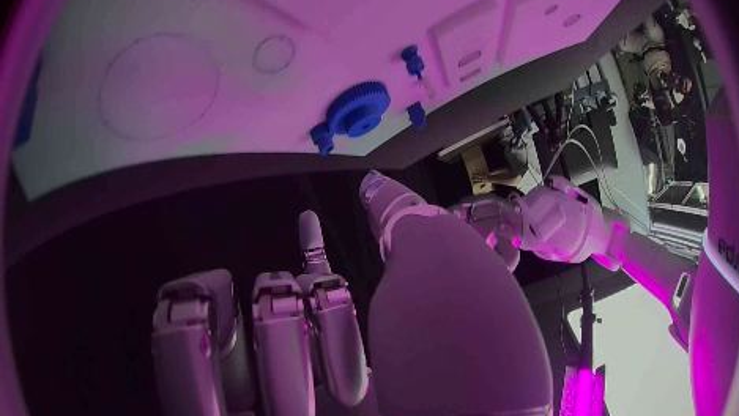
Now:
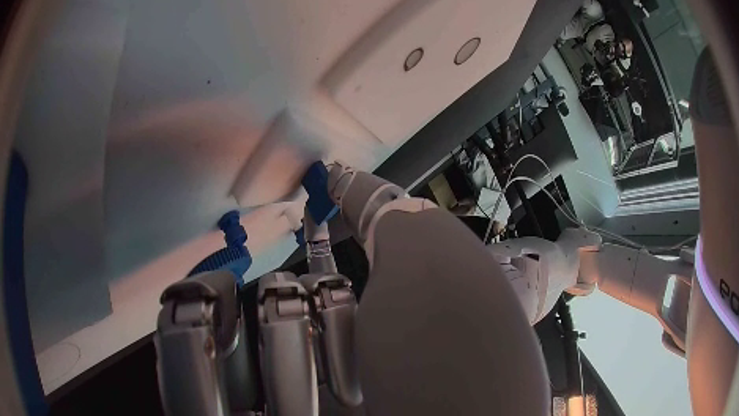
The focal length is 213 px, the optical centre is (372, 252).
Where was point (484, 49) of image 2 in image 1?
[578, 24]
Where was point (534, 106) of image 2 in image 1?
[585, 103]
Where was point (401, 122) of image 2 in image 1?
[519, 49]
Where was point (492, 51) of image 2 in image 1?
[581, 28]
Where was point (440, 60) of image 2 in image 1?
[558, 18]
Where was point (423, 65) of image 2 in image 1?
[551, 16]
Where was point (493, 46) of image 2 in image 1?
[583, 25]
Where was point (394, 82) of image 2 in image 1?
[536, 18]
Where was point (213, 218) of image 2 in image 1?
[411, 38]
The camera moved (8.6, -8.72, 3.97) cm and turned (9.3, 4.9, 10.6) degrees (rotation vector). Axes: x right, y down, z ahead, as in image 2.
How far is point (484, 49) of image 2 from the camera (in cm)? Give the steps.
In image 1: (578, 24)
Lens distortion: too large to triangulate
Depth ≈ 11.6 cm
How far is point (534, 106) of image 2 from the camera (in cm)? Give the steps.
In image 1: (585, 103)
Lens distortion: too large to triangulate
Depth ≈ 102.4 cm
